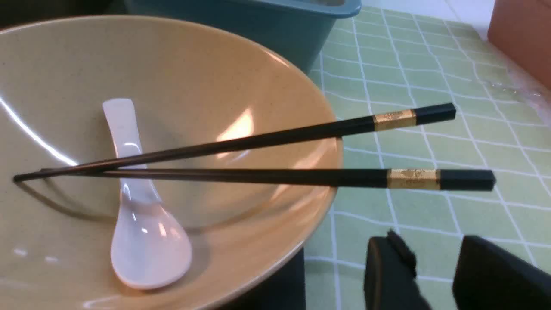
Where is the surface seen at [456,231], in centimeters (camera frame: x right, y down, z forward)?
(12.3, 4.9, 26.7)

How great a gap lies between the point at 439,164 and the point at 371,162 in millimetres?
59

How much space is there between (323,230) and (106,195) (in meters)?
0.13

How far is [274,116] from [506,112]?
0.29 m

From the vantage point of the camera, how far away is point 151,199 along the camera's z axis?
0.701ft

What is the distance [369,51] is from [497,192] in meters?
0.22

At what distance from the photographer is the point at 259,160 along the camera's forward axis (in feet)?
0.74

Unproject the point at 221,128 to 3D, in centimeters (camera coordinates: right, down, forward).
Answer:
(-3.3, -1.9, 24.3)

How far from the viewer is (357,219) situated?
10.31 inches

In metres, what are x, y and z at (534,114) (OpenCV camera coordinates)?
(0.262, -0.045, 0.394)

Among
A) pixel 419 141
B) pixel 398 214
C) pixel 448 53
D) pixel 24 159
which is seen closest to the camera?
pixel 24 159

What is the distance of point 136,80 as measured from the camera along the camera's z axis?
24.7 centimetres

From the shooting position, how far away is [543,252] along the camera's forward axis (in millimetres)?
264

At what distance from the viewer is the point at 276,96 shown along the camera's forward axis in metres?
0.22

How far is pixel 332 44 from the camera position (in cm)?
44.9

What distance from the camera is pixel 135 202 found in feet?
0.69

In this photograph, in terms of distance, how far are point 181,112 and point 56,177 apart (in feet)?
0.27

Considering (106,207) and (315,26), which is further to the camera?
(315,26)

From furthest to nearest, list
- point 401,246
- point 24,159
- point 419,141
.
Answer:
point 419,141 > point 24,159 > point 401,246

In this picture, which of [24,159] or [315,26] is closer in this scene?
[24,159]

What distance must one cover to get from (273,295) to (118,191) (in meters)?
0.11

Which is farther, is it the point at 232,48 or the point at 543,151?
the point at 543,151

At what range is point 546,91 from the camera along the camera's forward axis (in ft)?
1.43
